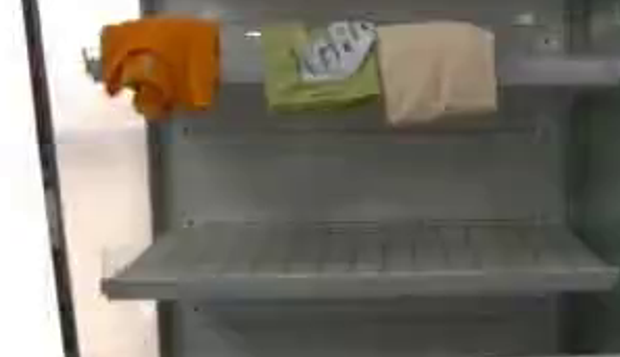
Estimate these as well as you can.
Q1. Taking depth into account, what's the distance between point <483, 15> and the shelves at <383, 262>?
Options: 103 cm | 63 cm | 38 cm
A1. 63 cm

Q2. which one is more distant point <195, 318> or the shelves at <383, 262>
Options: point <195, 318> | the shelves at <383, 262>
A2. point <195, 318>

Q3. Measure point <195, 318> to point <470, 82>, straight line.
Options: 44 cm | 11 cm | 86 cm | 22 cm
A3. 86 cm

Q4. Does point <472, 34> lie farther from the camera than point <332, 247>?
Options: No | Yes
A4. No

